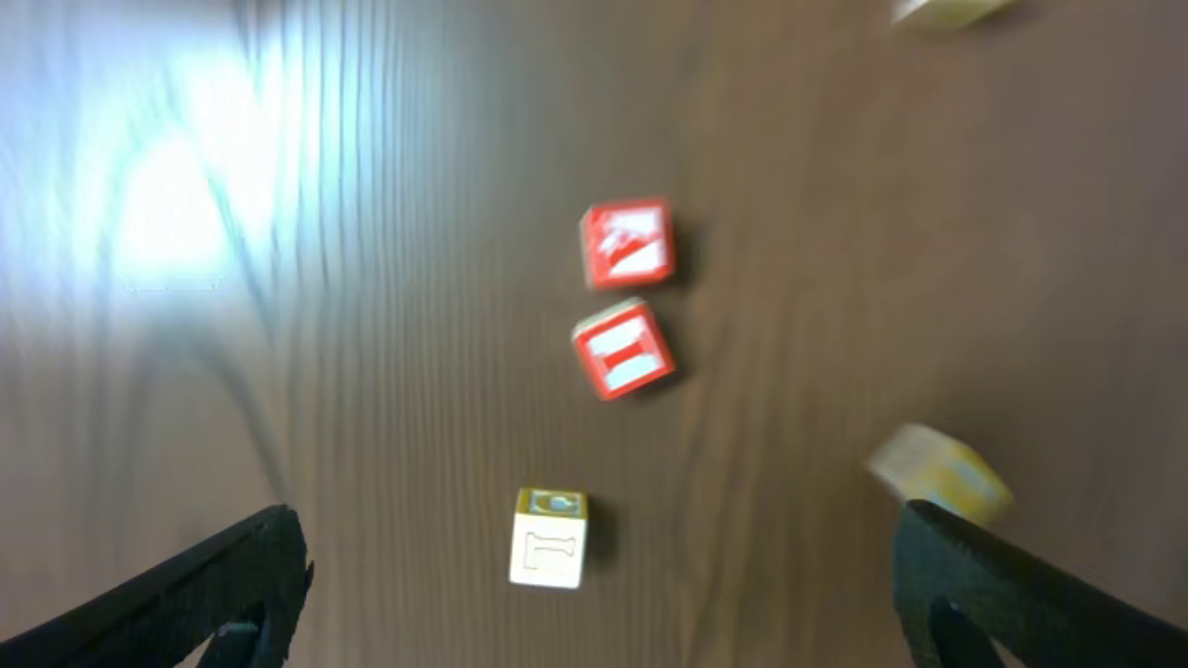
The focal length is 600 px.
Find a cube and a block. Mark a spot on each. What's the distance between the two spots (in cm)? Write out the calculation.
Cube: at (628, 253), depth ≈ 23.3 cm
Block: at (550, 511), depth ≈ 25.2 cm
Gap in the image plane ≈ 11.0 cm
Depth gap = 25.2 - 23.3 = 1.9 cm
Straight-line distance = sqrt(gap in the image plane^2 + depth gap^2) = sqrt(11.0^2 + 1.9^2) = 11.2 cm
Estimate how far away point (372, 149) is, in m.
0.255
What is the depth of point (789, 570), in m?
0.283
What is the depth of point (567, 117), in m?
0.256
